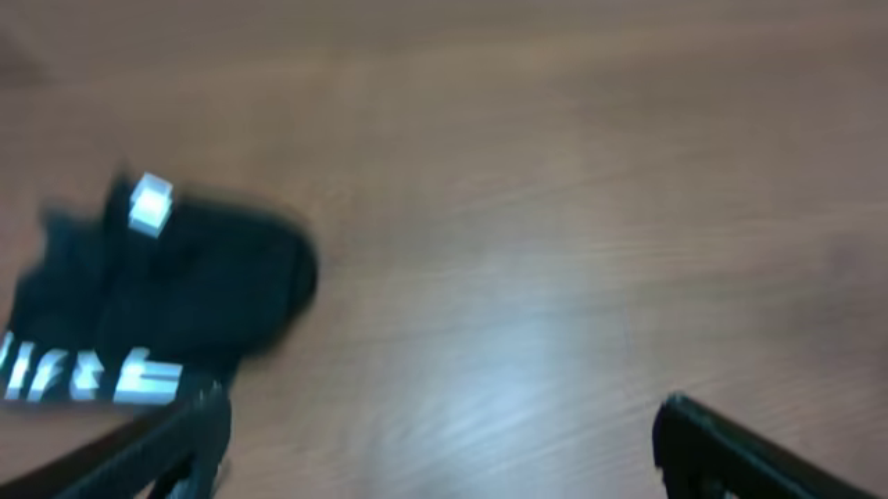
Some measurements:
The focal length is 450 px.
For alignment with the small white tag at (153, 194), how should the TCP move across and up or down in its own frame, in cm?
left 27.7 and down 6.6
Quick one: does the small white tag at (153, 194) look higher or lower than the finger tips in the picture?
higher
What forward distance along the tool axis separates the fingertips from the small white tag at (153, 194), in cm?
33.2
